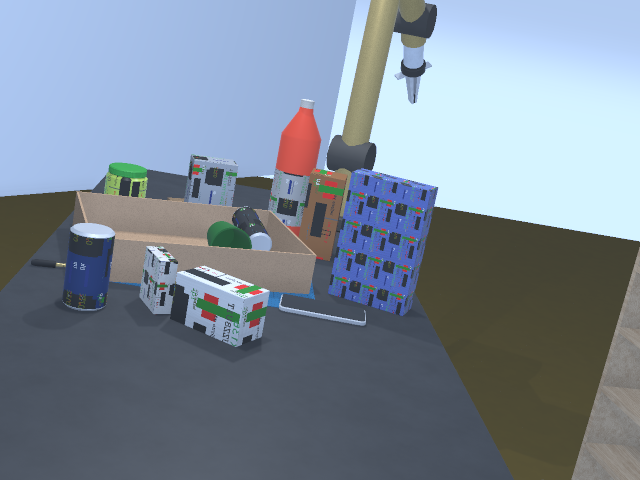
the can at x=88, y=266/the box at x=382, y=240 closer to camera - The can.
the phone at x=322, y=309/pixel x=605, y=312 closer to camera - The phone at x=322, y=309.
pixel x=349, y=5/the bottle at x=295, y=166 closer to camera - The bottle at x=295, y=166.
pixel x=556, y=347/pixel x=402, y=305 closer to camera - Pixel x=402, y=305.
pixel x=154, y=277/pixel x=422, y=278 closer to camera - Pixel x=154, y=277.
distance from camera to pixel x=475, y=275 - 4.62 m.
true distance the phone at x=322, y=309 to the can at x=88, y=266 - 0.41 m.
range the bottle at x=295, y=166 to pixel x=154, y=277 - 0.58 m.
